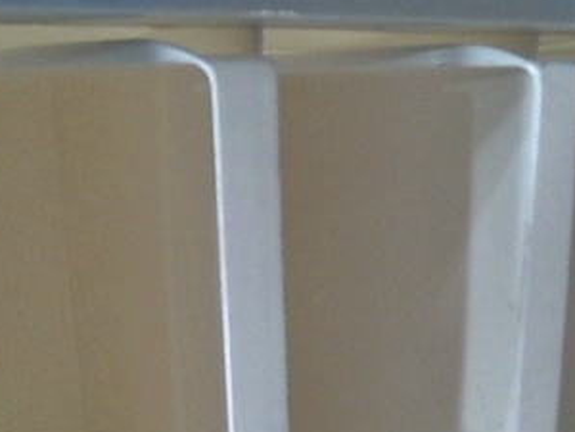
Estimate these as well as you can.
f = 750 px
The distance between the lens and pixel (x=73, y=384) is 46.1 cm.
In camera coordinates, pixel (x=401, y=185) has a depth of 24.0 cm.
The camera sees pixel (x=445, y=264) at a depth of 21.4 cm.
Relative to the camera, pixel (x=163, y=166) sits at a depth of 15.4 cm.
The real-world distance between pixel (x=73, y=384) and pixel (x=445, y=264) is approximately 31.9 cm.
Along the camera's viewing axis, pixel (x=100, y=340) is 41.3 cm out.
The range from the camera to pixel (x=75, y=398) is 46.3 cm.
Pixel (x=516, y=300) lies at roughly 15.8 cm from the camera.
